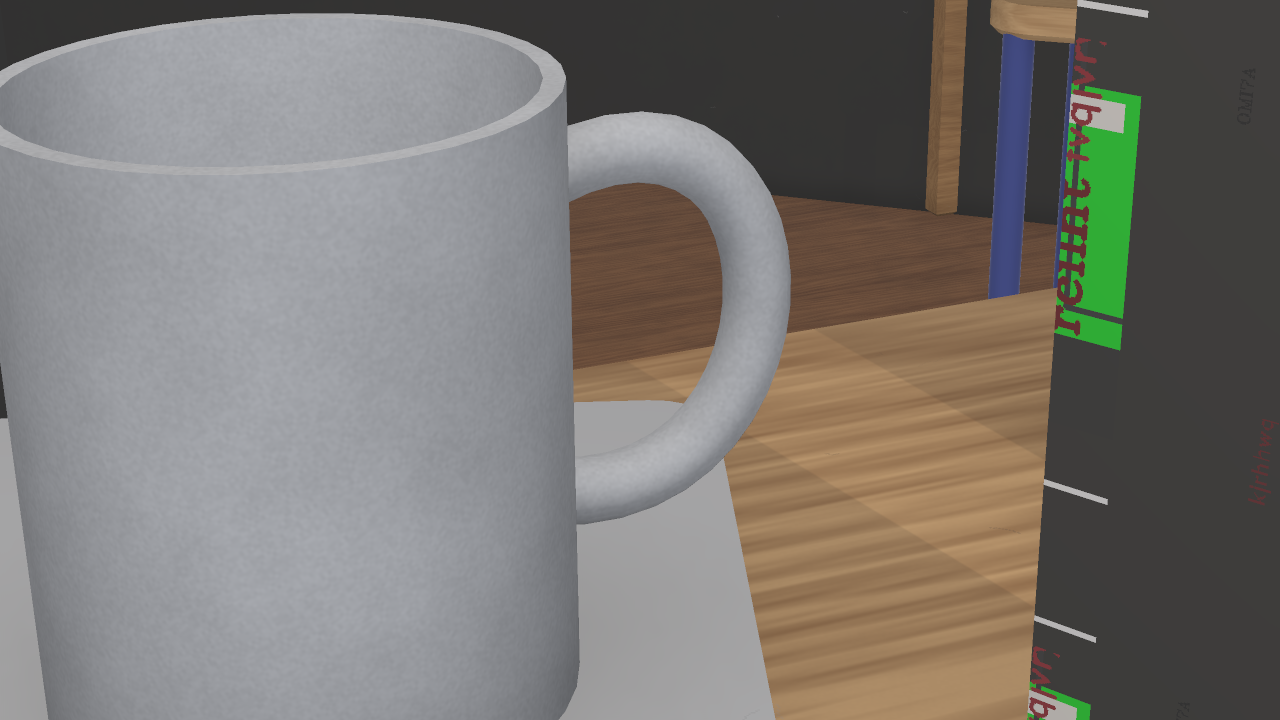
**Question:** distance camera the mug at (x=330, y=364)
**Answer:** The mug at (x=330, y=364) sits about 25.4 centimetres away.

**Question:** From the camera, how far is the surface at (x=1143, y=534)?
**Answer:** Roughly 18.1 centimetres.

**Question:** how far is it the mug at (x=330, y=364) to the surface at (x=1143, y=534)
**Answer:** Around 10.8 centimetres, point to point.

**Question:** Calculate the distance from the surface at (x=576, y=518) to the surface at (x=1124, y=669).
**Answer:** It's about 13.8 centimetres.

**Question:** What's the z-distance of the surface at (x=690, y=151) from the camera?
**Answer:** The camera is 30.0 centimetres from the surface at (x=690, y=151).

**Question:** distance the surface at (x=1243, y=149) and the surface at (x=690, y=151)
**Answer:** approx 14.2 centimetres

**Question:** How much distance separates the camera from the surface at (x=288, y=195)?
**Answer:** That's 24.5 centimetres.

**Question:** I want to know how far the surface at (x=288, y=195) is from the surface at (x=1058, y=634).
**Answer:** ~10.3 centimetres

